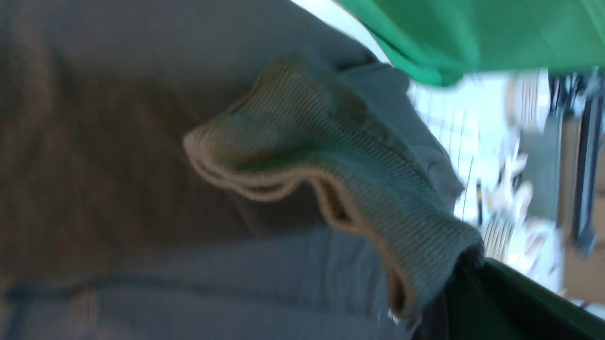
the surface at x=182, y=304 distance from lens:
28.4 centimetres
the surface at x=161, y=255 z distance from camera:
27.3 centimetres
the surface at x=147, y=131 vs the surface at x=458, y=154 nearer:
The surface at x=147, y=131
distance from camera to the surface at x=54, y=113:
22.1 centimetres
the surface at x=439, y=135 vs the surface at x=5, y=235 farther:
The surface at x=439, y=135
